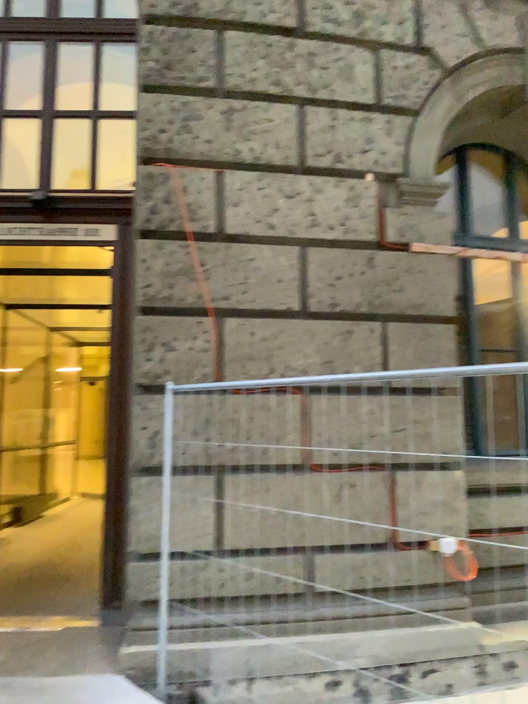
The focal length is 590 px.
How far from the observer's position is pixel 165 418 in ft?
10.8

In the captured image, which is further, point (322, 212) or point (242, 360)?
point (322, 212)

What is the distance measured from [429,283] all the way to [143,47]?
2541 millimetres

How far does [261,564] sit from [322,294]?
1.77 meters

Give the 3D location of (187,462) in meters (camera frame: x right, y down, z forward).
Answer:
(-0.48, 0.74, 3.68)

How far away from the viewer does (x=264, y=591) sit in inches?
141

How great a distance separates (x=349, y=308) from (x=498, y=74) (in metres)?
2.25

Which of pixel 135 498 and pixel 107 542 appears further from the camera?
pixel 135 498

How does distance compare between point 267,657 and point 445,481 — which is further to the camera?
point 445,481

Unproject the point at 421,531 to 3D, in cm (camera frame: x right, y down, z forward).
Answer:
(104, 123, 385)

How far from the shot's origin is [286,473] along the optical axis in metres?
3.61

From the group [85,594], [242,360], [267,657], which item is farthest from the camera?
[85,594]

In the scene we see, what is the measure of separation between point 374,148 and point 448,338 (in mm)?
1463

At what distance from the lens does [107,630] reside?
3.89 meters

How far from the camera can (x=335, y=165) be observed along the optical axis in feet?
13.5

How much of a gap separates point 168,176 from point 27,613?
328 centimetres

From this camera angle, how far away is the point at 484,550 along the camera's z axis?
4051mm

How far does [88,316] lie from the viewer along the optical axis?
4.70 metres

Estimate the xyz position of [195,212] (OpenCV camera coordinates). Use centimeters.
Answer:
(-45, -88, 390)

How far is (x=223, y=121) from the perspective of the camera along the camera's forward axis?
4.02 m

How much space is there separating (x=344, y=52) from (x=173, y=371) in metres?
2.60

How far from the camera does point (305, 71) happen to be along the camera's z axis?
13.6 ft

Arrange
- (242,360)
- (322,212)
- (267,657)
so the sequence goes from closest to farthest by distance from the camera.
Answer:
(267,657)
(242,360)
(322,212)
